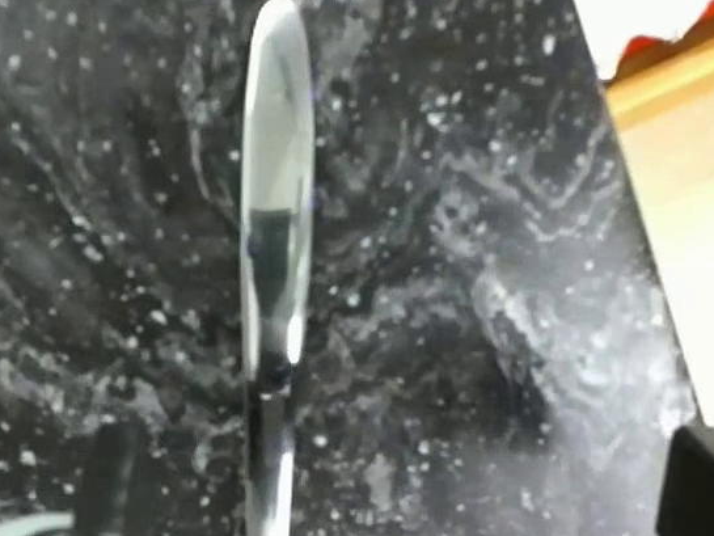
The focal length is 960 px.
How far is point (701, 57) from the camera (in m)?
0.30
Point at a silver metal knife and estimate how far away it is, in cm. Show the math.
Location: (279, 123)
Edge pixels: (243, 311), (306, 312)
Span in the image = sqrt((306 - 243)^2 + (312 - 311)^2) = 63 px
Physical span: about 1.1 cm
Depth = focal length * physical span / span in the image = 960 * 1.1 / 63 = 16.8 cm
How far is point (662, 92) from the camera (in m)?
0.29
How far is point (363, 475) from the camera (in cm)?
17.9
